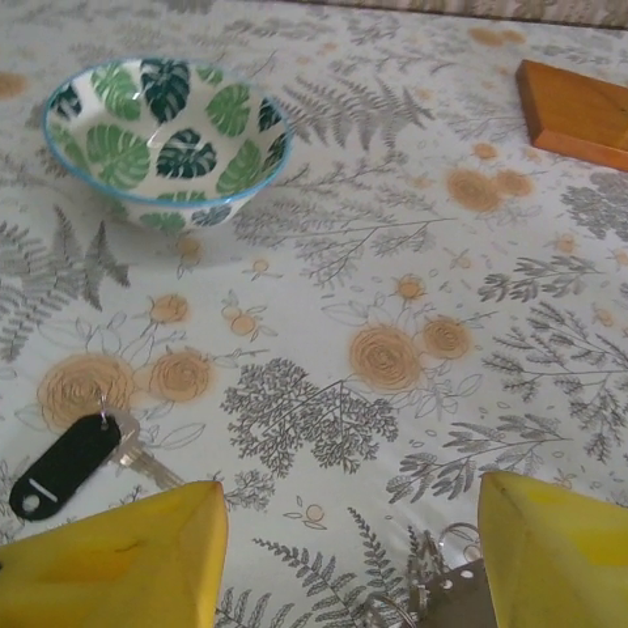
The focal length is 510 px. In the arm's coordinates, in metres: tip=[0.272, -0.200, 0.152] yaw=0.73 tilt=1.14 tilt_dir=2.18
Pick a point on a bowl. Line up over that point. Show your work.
Bowl: at (156, 209)
Where the gripper would land: (270, 613)
Gap right in the image ≈ -0.073 m
Gap up in the image ≈ 0.158 m
Image right, in the arm's axes = (cos(yaw), sin(yaw)) = (cos(0.73), sin(0.73)) = (0.745, 0.667)
Image up, in the arm's axes = (-sin(yaw), cos(yaw)) = (-0.667, 0.745)
Move = gap right × image right + gap up × image up = -0.073 × (0.745, 0.667) + 0.158 × (-0.667, 0.745) = (-0.160, 0.069) m
Target = tip + move = (0.272, -0.200) + (-0.160, 0.069) = (0.112, -0.131) m
Length of the move = √((-0.160)² + 0.069²) = 0.174 m
Lined up to begin with (within 0.02 m)? 0.174 ≥ 0.02, so no
